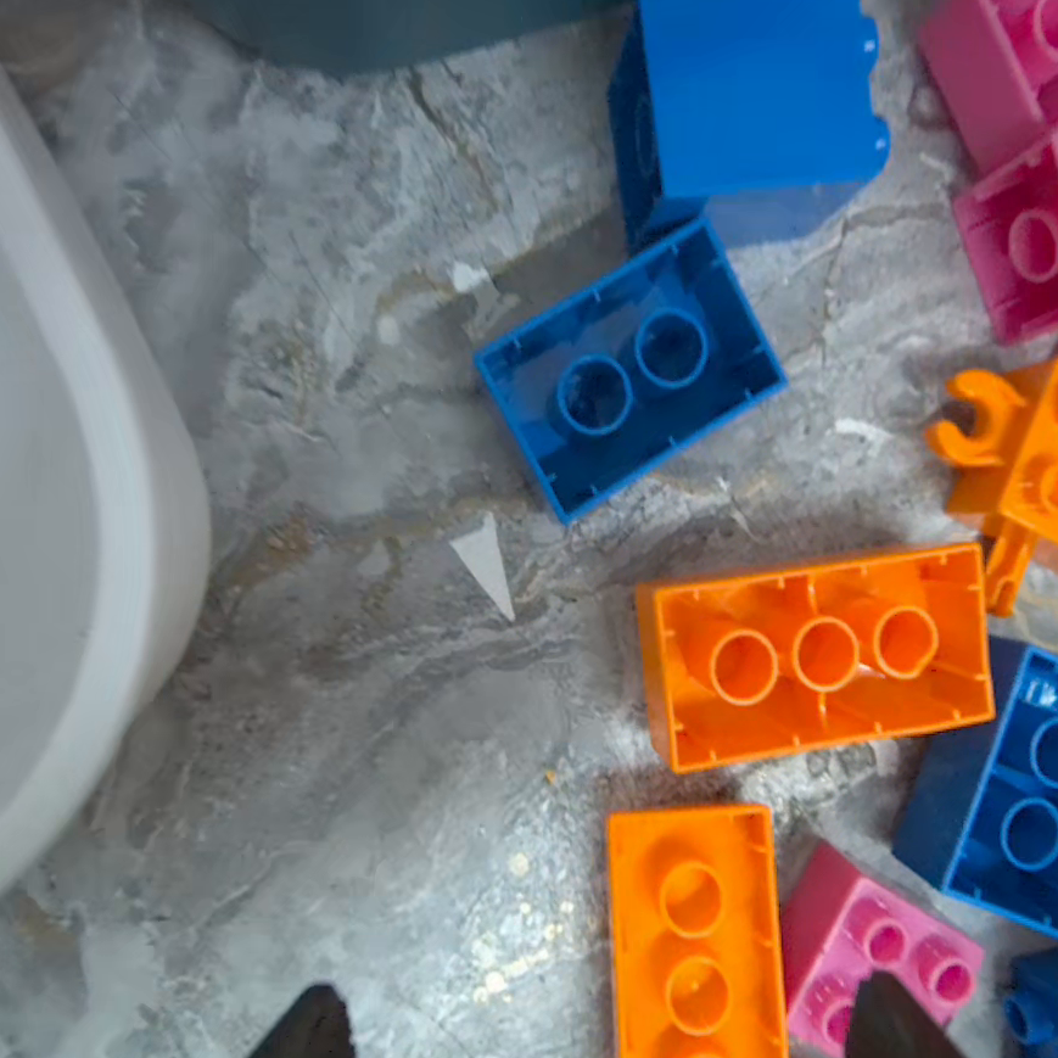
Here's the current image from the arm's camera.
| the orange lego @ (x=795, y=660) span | 6.7 centimetres |
